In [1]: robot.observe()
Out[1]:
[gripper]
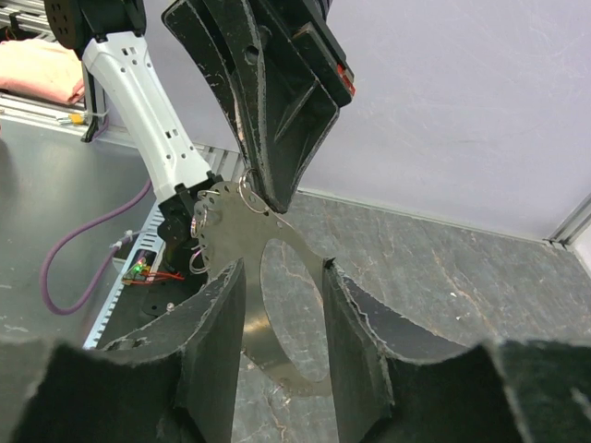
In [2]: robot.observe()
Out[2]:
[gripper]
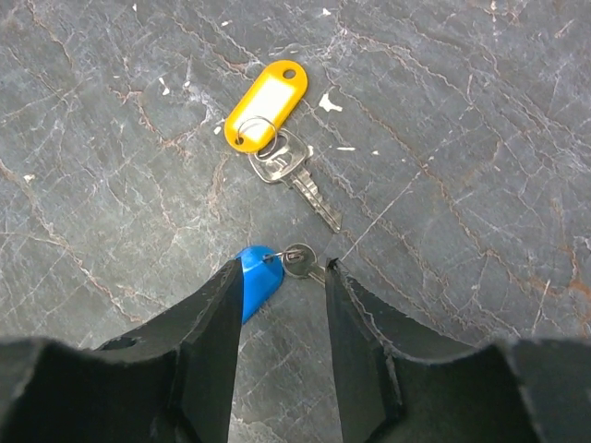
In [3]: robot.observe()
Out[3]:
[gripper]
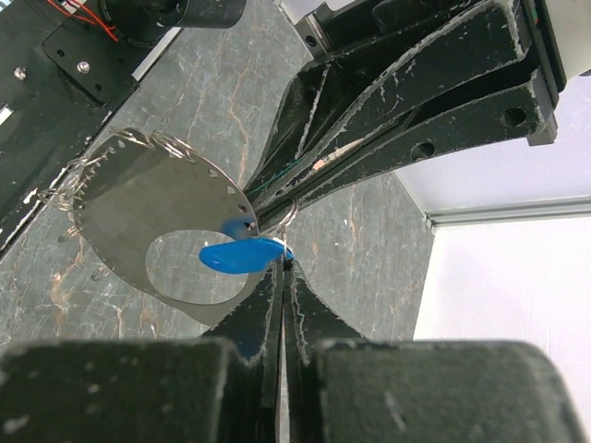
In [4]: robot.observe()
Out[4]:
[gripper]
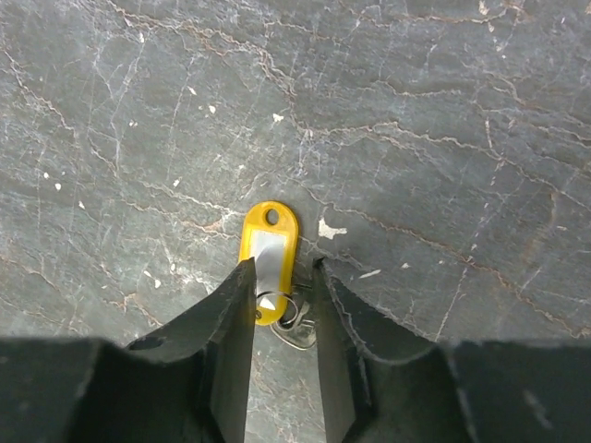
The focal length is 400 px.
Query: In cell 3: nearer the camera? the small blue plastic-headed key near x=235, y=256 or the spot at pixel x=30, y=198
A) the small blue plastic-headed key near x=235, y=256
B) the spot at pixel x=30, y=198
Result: A
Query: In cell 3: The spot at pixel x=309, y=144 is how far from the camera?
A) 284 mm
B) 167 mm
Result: B
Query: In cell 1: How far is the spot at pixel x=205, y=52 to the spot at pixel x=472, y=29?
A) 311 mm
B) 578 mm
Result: B
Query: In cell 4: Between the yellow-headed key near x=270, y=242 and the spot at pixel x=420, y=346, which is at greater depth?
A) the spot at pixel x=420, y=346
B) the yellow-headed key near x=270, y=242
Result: B
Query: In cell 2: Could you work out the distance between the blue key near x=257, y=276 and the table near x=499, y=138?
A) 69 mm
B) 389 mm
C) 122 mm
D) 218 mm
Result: C
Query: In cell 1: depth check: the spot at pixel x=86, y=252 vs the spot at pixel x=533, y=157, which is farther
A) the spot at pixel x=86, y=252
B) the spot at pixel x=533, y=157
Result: B
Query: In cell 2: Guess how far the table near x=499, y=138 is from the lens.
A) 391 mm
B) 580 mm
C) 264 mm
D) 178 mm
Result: D
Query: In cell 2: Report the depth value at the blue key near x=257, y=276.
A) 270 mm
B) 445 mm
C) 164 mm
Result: C
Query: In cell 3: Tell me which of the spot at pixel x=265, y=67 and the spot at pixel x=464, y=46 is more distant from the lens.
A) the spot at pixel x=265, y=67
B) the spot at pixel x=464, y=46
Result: A
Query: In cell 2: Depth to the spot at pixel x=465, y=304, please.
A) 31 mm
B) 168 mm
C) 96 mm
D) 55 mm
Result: B
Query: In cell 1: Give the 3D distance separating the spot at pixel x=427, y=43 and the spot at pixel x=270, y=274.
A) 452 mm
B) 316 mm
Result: A
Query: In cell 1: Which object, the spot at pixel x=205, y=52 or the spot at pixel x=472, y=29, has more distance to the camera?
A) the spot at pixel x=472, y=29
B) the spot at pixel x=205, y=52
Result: A
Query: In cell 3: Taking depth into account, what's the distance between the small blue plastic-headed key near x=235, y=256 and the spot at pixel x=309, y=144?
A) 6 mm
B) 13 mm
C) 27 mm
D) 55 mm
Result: D
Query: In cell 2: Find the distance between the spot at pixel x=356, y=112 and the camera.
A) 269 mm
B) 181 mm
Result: B
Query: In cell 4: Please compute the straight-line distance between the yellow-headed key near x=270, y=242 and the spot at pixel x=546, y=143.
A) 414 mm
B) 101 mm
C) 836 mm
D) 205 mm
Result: B
